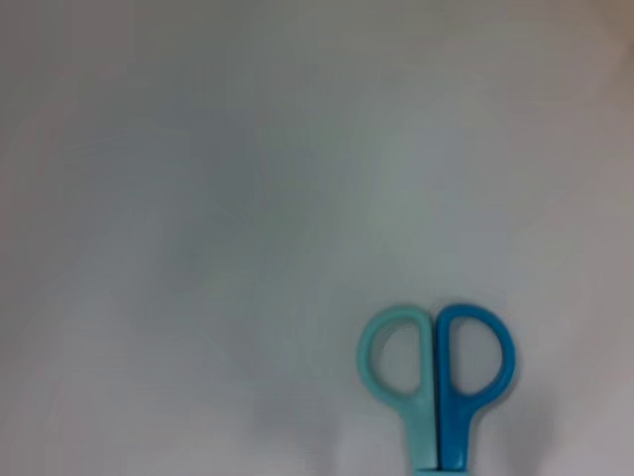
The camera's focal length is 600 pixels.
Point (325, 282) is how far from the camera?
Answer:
21.1 cm
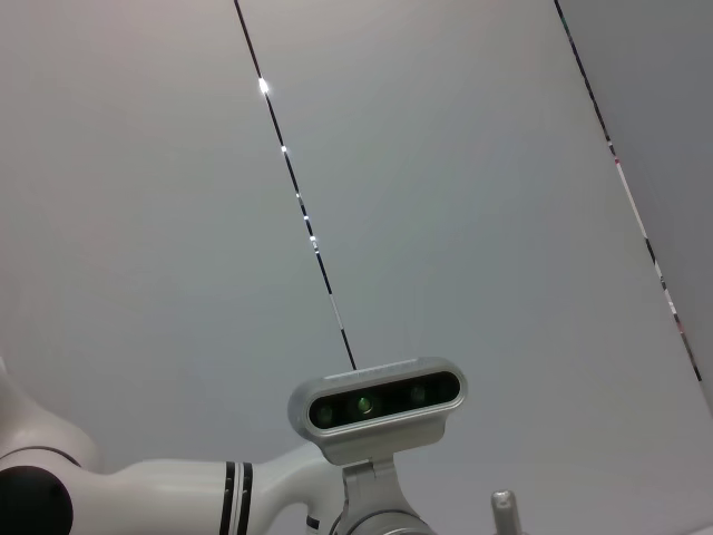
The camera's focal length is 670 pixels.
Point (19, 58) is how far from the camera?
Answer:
83.5 cm
